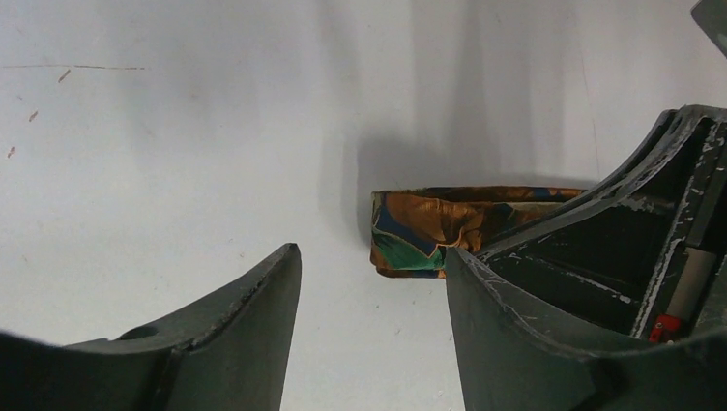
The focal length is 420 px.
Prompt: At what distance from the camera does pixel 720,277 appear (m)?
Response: About 0.138 m.

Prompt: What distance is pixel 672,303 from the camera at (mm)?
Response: Estimated at 149 mm.

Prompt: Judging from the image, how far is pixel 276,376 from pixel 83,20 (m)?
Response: 0.157 m or so.

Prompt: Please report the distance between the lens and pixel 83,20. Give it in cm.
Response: 16.6 cm.

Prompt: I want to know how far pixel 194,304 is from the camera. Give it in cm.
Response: The camera is 9.3 cm from pixel 194,304.

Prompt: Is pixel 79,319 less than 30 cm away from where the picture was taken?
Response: yes

